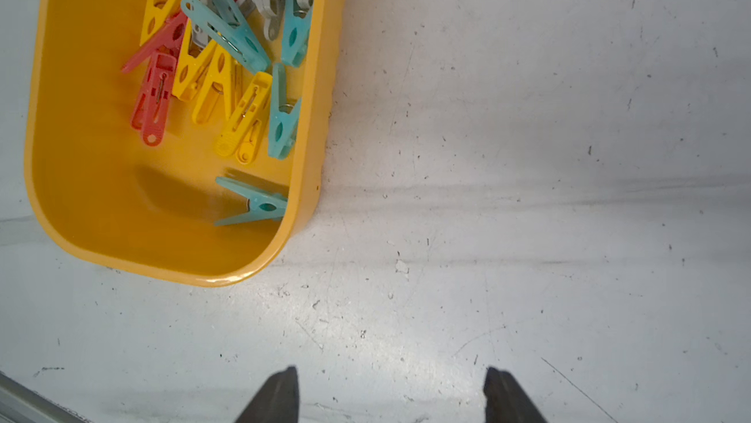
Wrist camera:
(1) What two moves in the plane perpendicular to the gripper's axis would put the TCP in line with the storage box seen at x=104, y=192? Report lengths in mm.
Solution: left: 190 millimeters, then down: 35 millimeters
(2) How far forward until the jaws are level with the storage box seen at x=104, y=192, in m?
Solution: approx. 0.156 meters
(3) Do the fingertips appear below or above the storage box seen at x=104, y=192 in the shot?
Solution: below
